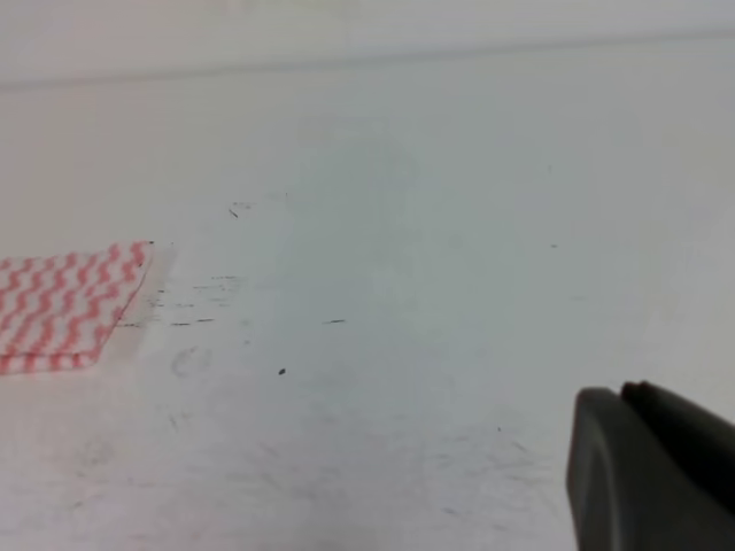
1. Say the depth of the spot at pixel (x=278, y=201). I need it in centimetres. Tell me briefly.
Roughly 47.4 cm from the viewpoint.
2. Tell me the distance from the viewpoint to the spot at pixel (x=155, y=442). I need it in centimetres. Answer in a sentence.
I'd estimate 31.4 cm.
3. Say how far the spot at pixel (x=422, y=414) is from the spot at pixel (x=278, y=201). I need it in centimetres. Tell me briefly.
21.7 cm
